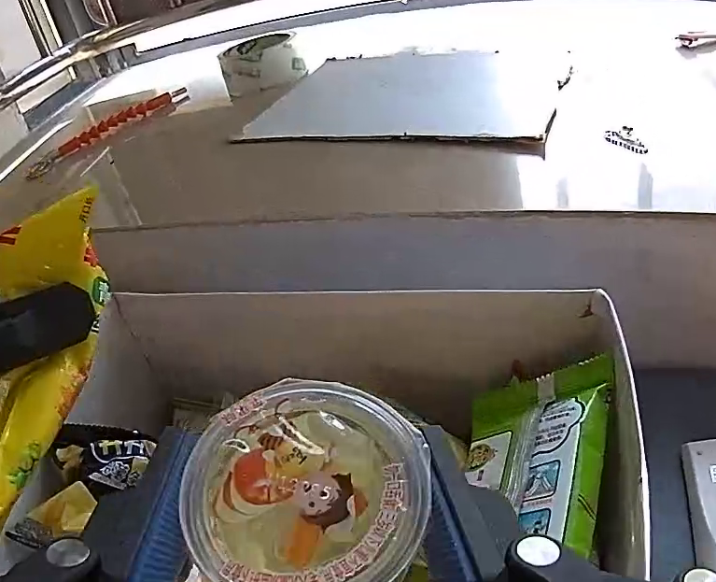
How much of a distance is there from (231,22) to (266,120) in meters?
0.45

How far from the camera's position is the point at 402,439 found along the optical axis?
11.0cm

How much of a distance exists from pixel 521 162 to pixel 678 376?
17.9cm

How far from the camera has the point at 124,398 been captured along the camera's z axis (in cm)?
34.3

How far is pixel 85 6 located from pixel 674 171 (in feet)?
2.86

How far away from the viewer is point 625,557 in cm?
17.1

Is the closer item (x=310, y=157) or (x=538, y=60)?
(x=310, y=157)

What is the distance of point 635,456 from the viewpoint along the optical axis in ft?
0.61

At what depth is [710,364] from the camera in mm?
339

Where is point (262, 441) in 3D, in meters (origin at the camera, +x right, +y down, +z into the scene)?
(-0.018, 0.029, 0.106)

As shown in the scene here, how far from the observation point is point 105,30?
78.9cm

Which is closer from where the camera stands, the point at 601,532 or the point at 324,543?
the point at 324,543

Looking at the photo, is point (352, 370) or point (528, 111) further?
point (528, 111)

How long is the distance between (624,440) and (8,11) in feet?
3.18

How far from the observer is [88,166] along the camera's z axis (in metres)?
0.56

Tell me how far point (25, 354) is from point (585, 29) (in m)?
0.64

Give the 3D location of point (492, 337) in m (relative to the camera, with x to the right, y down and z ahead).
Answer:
(0.067, 0.023, 0.279)

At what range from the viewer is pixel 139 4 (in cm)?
75.6

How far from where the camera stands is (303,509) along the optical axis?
0.323 feet

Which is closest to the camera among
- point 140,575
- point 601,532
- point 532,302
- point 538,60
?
point 140,575

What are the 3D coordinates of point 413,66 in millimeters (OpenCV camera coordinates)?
(59, -225, 549)

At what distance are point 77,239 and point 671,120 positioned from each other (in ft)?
1.31

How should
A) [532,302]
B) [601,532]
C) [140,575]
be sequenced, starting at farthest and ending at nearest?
1. [532,302]
2. [601,532]
3. [140,575]
